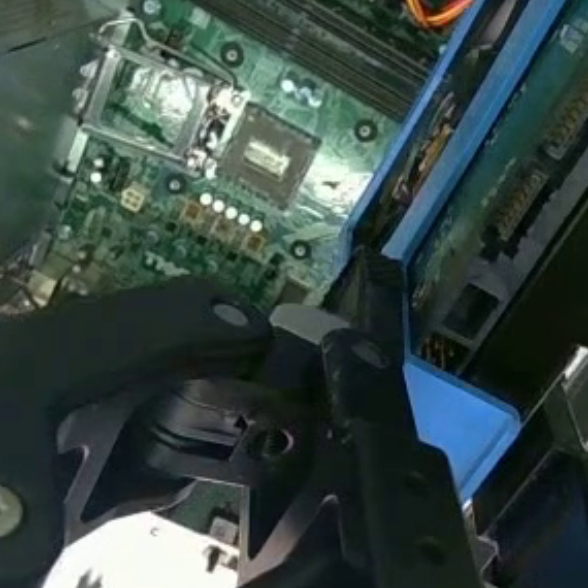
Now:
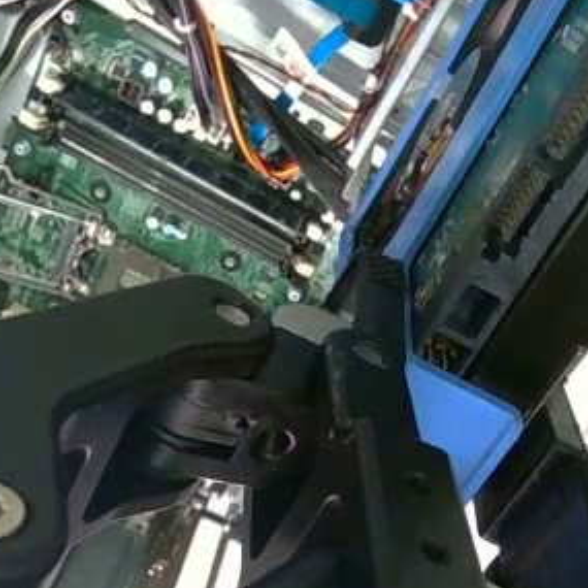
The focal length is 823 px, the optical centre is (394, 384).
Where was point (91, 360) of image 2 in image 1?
on the gripper
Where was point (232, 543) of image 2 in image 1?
hidden
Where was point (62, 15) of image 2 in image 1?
out of view
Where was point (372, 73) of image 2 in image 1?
out of view
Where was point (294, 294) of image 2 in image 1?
hidden
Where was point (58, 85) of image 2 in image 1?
out of view
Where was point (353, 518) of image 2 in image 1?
on the gripper
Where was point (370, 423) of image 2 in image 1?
on the gripper
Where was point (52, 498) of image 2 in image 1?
on the gripper
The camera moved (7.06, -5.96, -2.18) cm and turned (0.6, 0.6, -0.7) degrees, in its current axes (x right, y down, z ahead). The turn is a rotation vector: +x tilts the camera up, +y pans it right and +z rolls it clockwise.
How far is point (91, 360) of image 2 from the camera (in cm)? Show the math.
Same point in image 1: it moves with the camera, so can't triangulate
Estimated depth ≈ 8.8 cm
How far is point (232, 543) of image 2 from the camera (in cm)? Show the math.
Same point in image 1: hidden, so can't triangulate
Estimated depth ≈ 52.2 cm
